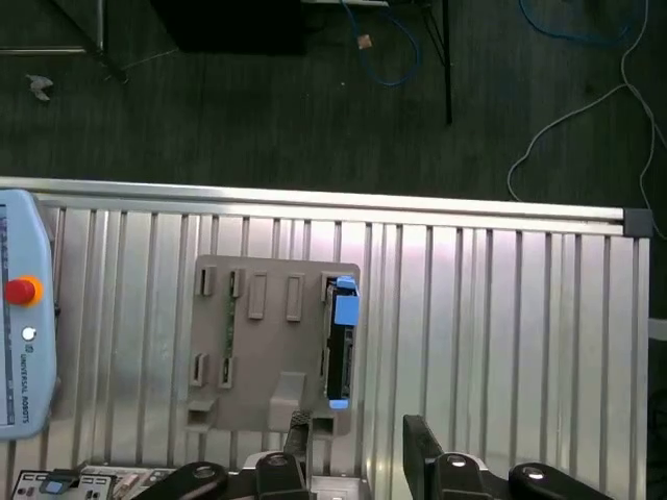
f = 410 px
- which is nearer, the holder at (x=262, y=334) or the disk at (x=343, y=345)
Use a full sentence.
- Between the holder at (x=262, y=334) and the disk at (x=343, y=345), the lens is nearest to the disk.
- For this photo, is the surface at (x=221, y=245) or the surface at (x=212, y=164) closer to the camera? Use a full sentence.
- Between the surface at (x=221, y=245) and the surface at (x=212, y=164), the one more in the foreground is the surface at (x=221, y=245).
- Tell me whether the surface at (x=184, y=453) is closer to the camera than the surface at (x=397, y=130). (yes/no)
- yes
- How far is the surface at (x=157, y=138) from me, looking through this camera? No need to be exact. Use a full sentence.
- The camera sees the surface at (x=157, y=138) at a depth of 140 cm.
- Camera distance of the surface at (x=188, y=106)? No need to be exact. Use a full sentence.
- The distance from the camera to the surface at (x=188, y=106) is 140 cm.
- What's the straight distance from the holder at (x=262, y=334) over to the disk at (x=343, y=345)? No need to be exact. Use a full sentence.
- Measured point to point, the holder at (x=262, y=334) and the disk at (x=343, y=345) are 19 cm apart.
- Work out how far the surface at (x=500, y=258) is from the camera's viewpoint. No need to be exact. Use a full sentence.
- In camera coordinates, the surface at (x=500, y=258) has a depth of 57 cm.
